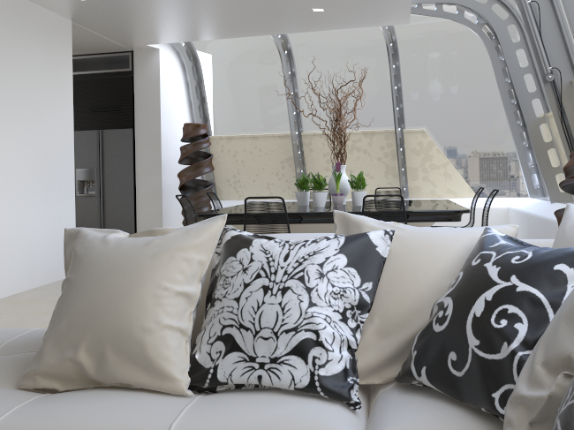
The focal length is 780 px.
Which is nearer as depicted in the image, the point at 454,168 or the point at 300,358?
the point at 300,358

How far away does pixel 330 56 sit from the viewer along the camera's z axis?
11.0 meters

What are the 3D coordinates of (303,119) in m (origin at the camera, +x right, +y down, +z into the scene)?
(0.24, -1.41, 11.52)

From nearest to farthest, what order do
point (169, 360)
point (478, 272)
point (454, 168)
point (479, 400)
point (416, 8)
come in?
point (479, 400)
point (478, 272)
point (169, 360)
point (416, 8)
point (454, 168)

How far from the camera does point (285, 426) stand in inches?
75.3

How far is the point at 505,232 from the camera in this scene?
2470 mm

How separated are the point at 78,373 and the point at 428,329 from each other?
3.34 ft

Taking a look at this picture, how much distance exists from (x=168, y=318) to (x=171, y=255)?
0.19m

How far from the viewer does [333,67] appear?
1108 cm

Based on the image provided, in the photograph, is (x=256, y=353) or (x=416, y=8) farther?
(x=416, y=8)

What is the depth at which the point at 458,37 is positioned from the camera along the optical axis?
1025cm

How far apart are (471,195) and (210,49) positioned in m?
4.36

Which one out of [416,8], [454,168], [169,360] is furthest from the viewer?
[454,168]

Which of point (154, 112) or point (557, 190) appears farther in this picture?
point (154, 112)

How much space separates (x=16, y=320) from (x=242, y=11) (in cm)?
412

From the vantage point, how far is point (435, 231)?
7.93ft

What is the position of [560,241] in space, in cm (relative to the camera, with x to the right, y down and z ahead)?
(82, 8, 229)

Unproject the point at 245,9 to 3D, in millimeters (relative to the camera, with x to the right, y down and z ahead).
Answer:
(-444, -2229, 8441)

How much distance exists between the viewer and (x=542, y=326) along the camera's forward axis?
6.01 feet

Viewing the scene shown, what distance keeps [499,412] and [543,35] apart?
594cm

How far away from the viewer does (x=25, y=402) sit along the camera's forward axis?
86.5 inches

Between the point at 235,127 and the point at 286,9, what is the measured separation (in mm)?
3709

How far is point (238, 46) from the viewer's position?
1138 cm
